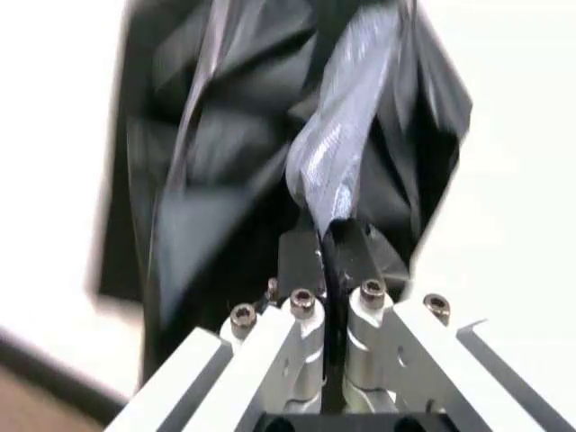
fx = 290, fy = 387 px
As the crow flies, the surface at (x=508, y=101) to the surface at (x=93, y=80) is 0.406 meters.
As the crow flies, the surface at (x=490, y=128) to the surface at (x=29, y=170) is 0.496 meters.
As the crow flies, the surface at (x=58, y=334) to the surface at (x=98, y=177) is 0.197 meters.
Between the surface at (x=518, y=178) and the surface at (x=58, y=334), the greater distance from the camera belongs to the surface at (x=58, y=334).
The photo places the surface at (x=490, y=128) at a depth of 0.267 meters.
